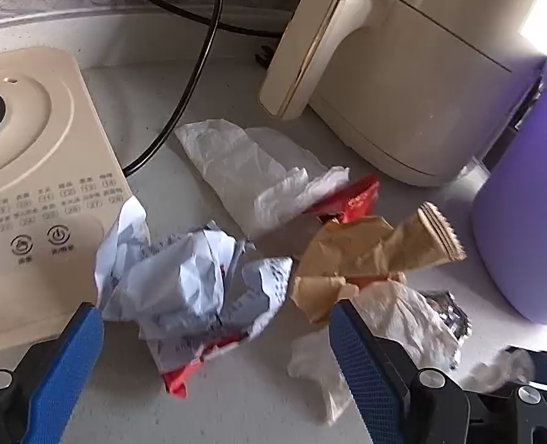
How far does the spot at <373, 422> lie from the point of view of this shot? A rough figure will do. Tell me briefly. Approximately 80 mm.
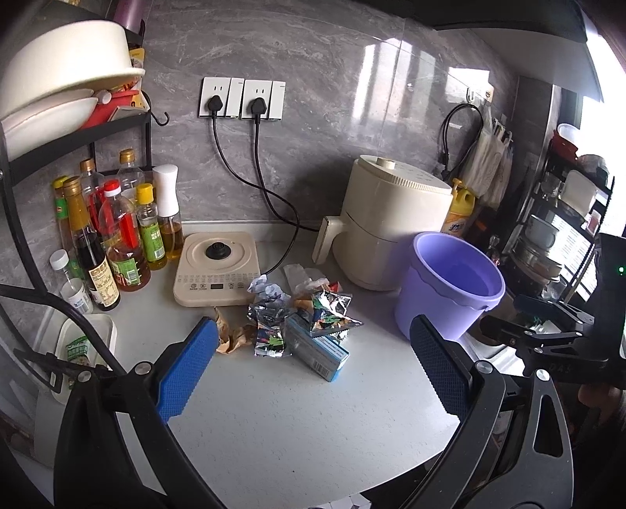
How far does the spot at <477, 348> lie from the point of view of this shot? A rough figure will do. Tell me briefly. Approximately 401 mm.
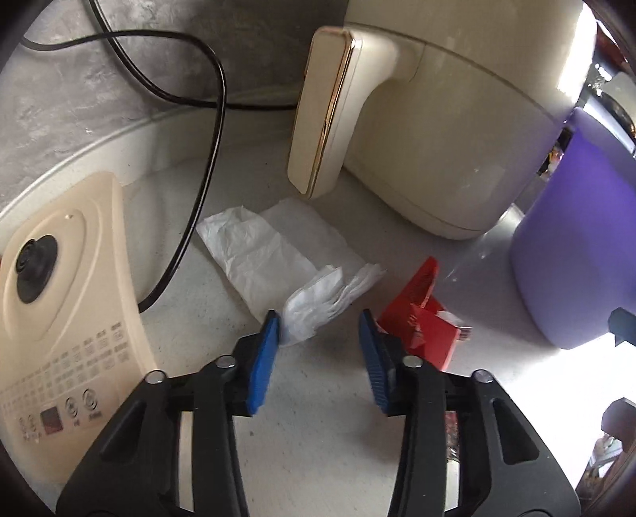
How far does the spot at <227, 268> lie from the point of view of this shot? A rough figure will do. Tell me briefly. Approximately 139 mm.
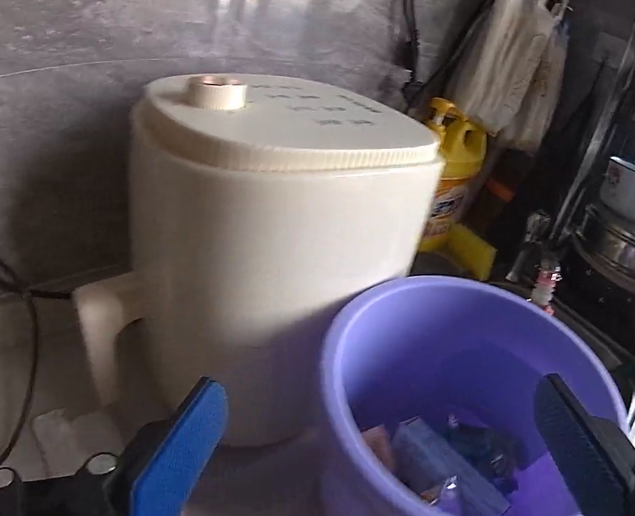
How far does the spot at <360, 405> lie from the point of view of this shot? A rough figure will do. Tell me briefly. Approximately 296 mm.
